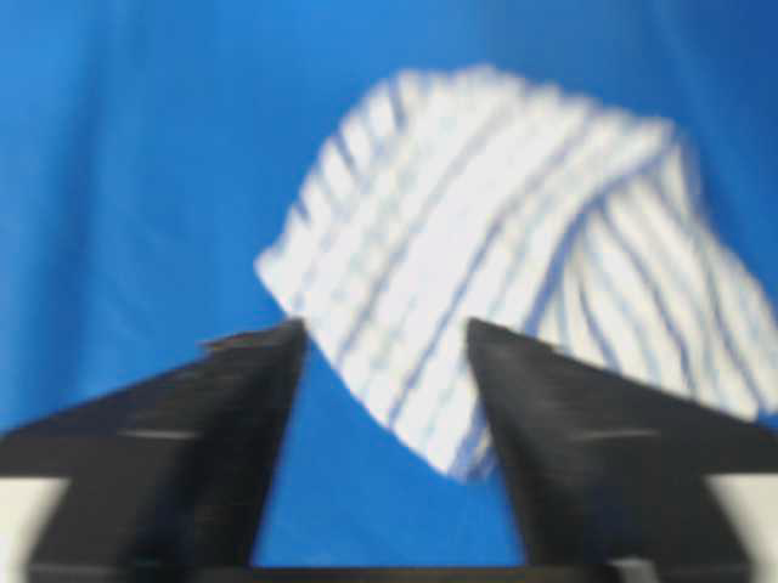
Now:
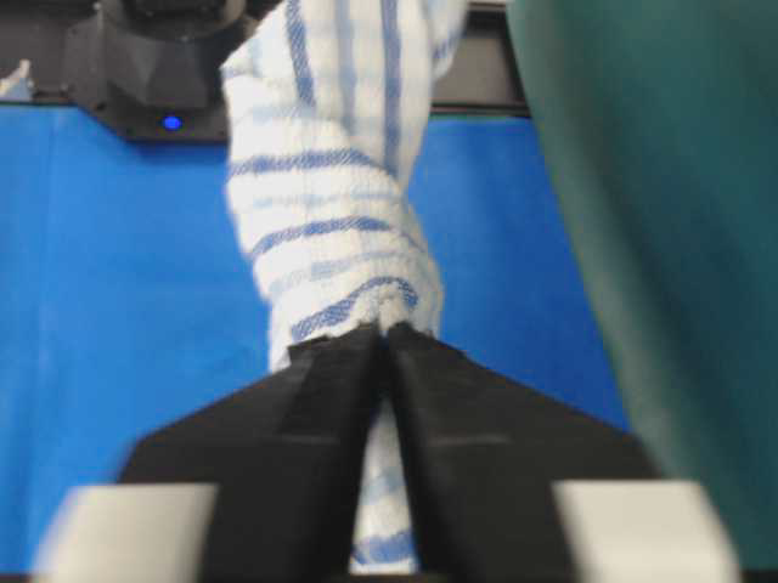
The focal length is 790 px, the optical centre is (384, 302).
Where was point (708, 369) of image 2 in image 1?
out of view
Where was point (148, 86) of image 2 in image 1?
out of view
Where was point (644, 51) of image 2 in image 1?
out of view
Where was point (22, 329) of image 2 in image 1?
out of view
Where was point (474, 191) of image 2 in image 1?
out of view
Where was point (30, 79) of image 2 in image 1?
out of view
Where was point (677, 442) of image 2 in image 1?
out of view
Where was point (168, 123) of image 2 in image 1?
out of view
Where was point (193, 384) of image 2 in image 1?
[356, 32]
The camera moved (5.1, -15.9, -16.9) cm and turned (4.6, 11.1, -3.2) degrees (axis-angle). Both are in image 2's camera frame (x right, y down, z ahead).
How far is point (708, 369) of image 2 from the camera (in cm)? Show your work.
Same point in image 1: out of view, so can't triangulate
Estimated depth ≈ 53.3 cm
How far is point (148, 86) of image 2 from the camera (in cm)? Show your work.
Same point in image 1: out of view, so can't triangulate
Estimated depth ≈ 62.9 cm
